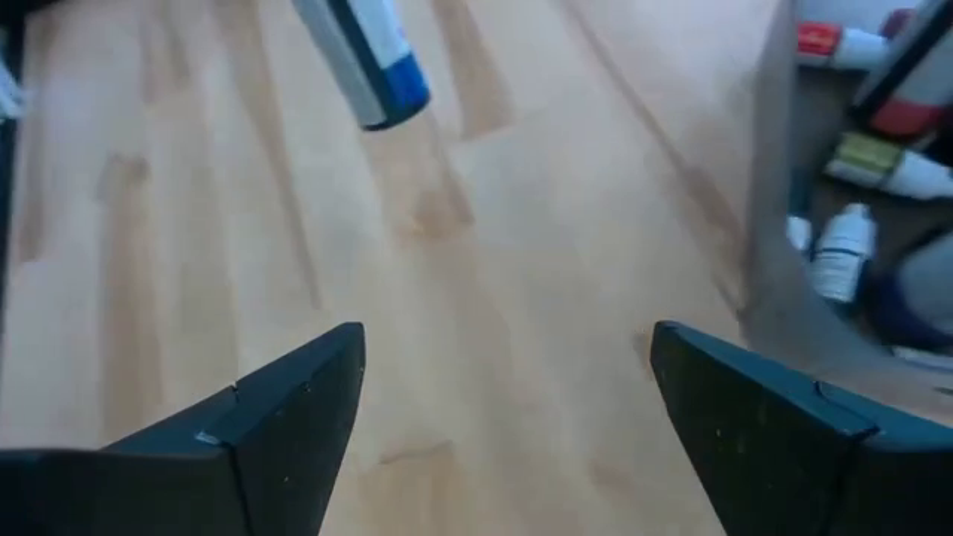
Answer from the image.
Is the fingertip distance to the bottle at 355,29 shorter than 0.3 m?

yes

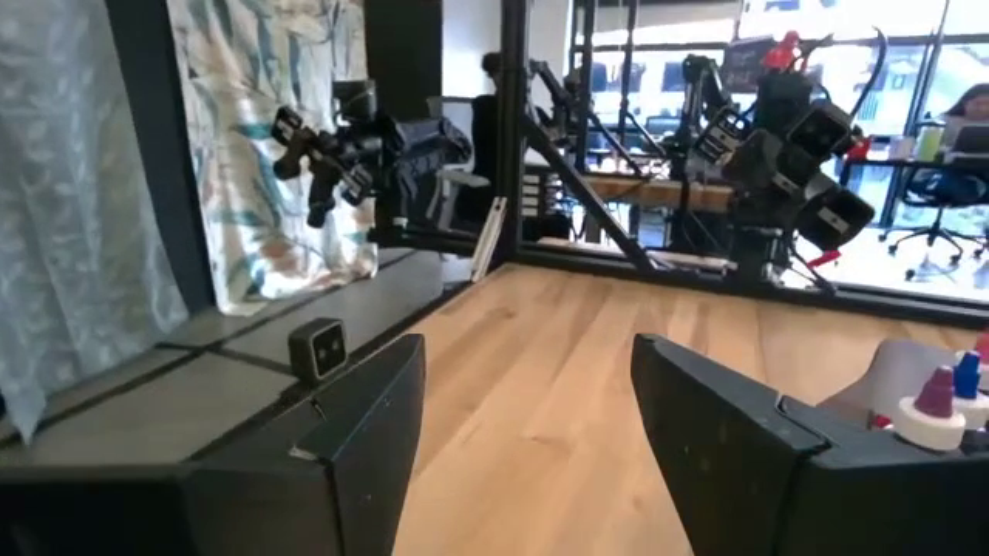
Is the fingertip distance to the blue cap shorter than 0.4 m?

yes

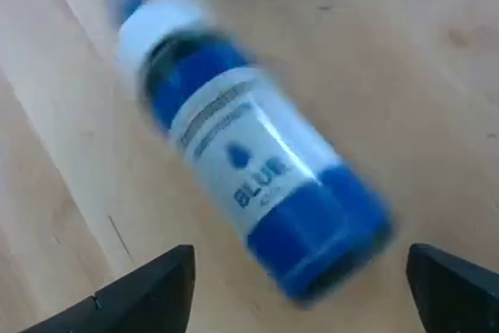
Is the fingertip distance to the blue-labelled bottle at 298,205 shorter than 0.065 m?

yes

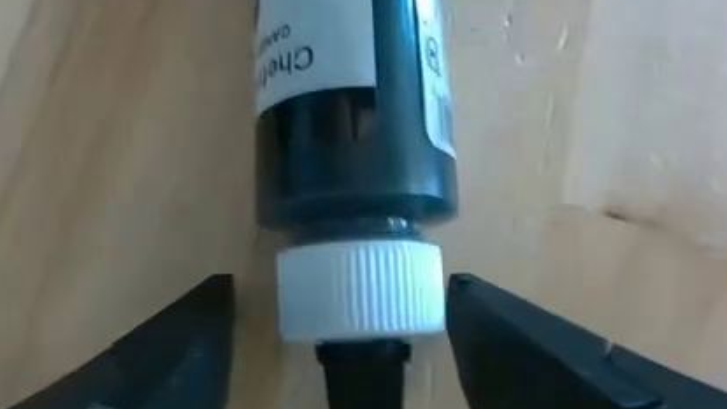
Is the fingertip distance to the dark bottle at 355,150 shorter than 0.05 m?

yes

